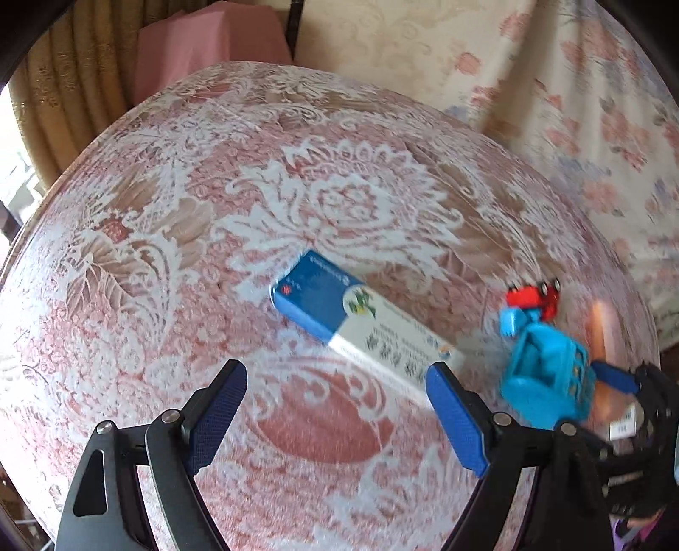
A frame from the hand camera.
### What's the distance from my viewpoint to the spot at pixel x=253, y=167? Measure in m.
0.191 meters

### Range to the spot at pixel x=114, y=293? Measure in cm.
12.9 centimeters

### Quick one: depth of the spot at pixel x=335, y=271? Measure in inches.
5.3 inches

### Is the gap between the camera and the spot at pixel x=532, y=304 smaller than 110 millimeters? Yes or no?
no

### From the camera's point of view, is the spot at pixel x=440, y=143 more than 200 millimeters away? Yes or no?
yes

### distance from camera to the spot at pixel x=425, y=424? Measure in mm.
134 millimeters

